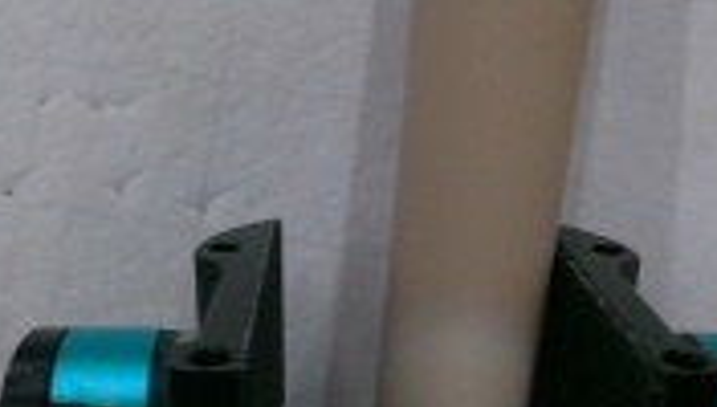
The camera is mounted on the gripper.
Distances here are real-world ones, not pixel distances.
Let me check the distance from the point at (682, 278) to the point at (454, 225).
Best guess: 44 mm.
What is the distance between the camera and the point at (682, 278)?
About 113 mm.
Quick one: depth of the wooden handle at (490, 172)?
I'd estimate 84 mm.
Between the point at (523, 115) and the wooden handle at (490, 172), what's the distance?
Close to 6 mm.
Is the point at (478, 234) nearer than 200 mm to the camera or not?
Yes.
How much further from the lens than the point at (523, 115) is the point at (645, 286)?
Around 28 mm, I think.
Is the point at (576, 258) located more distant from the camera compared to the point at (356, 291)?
No.
